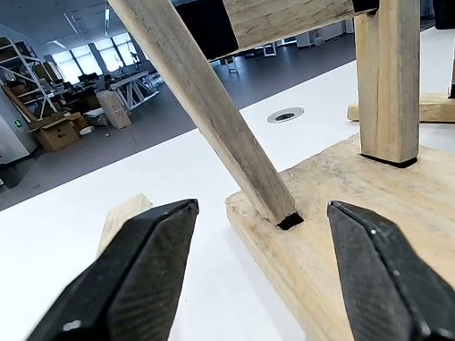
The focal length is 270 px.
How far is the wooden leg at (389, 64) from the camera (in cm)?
16.6
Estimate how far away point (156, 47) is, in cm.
12.0
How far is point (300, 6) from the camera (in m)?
0.145
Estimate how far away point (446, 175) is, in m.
0.166
